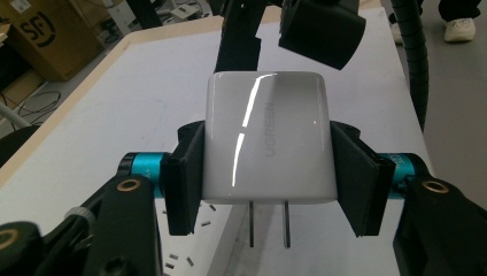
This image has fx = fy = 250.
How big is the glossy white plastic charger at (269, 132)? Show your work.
Actual size ≈ 4.5 cm
Endpoints: (269, 73), (269, 202)
Size in pixels = 202 - 73 = 129 px
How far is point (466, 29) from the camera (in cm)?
104.0
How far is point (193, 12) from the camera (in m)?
1.82
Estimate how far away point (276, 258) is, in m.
0.19
